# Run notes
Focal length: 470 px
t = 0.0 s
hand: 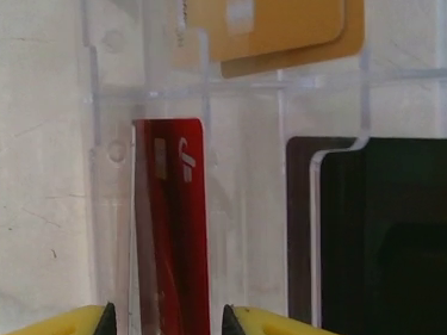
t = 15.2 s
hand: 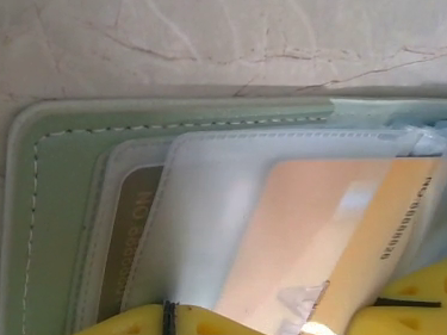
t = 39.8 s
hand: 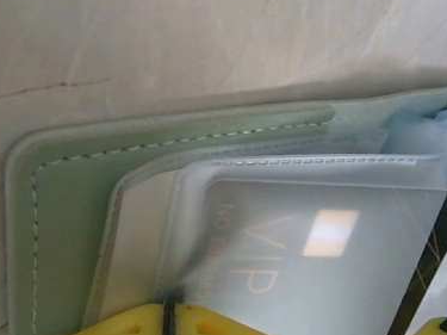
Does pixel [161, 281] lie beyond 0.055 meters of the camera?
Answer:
Yep
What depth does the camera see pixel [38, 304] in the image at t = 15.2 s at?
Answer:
The depth is 0.078 meters.
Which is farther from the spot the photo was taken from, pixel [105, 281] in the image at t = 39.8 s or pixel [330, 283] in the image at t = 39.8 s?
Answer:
That's pixel [330, 283] in the image at t = 39.8 s.
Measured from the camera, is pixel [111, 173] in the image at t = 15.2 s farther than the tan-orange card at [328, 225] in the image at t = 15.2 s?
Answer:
Nope
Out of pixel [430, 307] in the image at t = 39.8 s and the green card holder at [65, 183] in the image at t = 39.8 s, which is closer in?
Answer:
The closer one is the green card holder at [65, 183] in the image at t = 39.8 s.
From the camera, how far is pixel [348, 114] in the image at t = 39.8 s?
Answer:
It's about 0.094 meters away.
